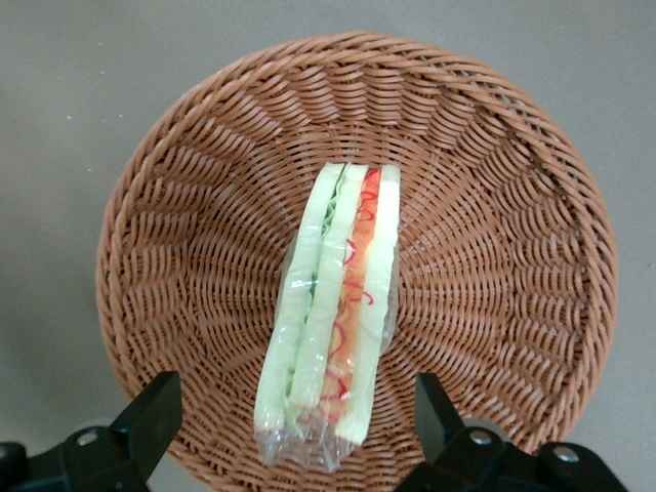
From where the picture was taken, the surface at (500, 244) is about 0.26 m away.
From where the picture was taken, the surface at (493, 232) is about 0.25 m away.
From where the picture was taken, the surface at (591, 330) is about 0.21 m away.
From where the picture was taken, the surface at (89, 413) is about 0.31 m away.
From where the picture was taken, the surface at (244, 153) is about 0.25 m away.
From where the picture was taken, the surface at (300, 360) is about 0.16 m away.
